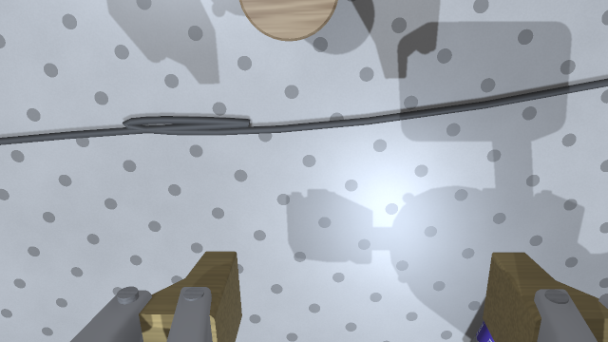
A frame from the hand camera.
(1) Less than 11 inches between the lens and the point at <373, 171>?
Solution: yep
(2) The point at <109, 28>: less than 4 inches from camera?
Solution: nope
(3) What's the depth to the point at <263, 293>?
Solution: 9.3 inches
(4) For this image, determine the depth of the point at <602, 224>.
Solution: 8.6 inches
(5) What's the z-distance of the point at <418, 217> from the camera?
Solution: 8.6 inches
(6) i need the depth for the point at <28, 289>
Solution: 9.4 inches
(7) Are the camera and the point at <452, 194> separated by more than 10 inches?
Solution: nope
